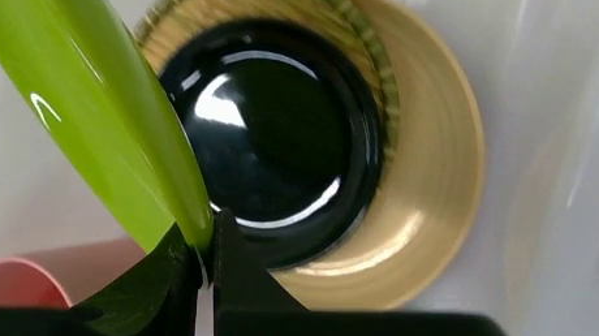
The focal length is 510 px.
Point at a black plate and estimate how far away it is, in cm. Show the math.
Pixel: (276, 111)
Edge pixels: (238, 21), (331, 245)
Span in the image = √((331 − 238)² + (245 − 21)²) = 243 px
Physical span ≈ 13.8 cm
Distance from the camera = focal length × physical span ÷ span in the image = 510 × 13.8 ÷ 243 = 29.0 cm
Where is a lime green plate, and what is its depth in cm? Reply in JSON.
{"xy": [85, 68], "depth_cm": 10.6}
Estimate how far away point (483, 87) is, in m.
0.287
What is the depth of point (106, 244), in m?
0.336
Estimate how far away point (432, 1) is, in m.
0.293
